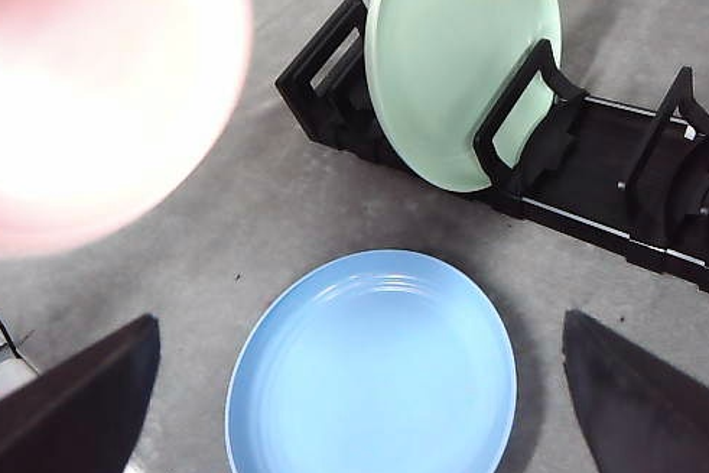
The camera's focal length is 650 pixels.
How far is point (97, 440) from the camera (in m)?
0.099
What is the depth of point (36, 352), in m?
0.576
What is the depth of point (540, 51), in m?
0.489
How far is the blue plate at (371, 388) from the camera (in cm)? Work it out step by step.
Real span ≈ 19.2 cm
Edges: (228, 388), (516, 388)
Span in pixels = 516 - 228 = 288 px
Depth = focal length × real span / span in pixels = 650 × 19.2 / 288 = 43.3 cm
